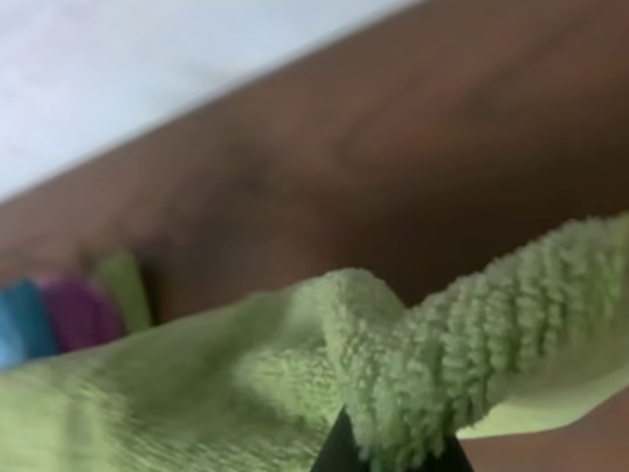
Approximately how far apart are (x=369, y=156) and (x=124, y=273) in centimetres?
26.2

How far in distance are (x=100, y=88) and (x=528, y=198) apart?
0.441 metres

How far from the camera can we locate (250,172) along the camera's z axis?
0.481 meters

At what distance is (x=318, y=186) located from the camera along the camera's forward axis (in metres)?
0.420

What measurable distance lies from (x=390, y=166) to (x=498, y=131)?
3.11 inches

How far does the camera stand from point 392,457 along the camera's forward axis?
2.76 inches

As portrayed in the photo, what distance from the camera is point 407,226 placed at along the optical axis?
14.01 inches

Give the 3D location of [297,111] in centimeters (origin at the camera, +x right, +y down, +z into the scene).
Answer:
(-1.2, -10.1, 45.9)

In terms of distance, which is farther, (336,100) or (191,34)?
(191,34)

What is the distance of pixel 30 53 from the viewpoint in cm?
53.8

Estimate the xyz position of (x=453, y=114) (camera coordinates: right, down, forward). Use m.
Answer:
(0.089, -0.078, 0.354)

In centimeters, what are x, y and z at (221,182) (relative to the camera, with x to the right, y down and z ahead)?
(-7.9, -4.6, 50.3)

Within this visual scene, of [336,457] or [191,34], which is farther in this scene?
[191,34]

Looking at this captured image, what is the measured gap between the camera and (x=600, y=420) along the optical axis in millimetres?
253

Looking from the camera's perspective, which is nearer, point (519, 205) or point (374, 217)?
point (519, 205)

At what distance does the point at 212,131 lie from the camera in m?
0.535

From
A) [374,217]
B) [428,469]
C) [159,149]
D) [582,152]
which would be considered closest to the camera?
[428,469]

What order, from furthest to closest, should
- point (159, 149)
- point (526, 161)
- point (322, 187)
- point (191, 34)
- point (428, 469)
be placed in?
point (159, 149) → point (191, 34) → point (322, 187) → point (526, 161) → point (428, 469)

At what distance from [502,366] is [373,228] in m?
0.294

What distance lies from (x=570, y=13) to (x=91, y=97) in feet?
1.514

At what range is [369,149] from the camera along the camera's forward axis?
39.5 centimetres

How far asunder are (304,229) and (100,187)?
1.077 feet

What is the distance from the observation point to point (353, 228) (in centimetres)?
38.7
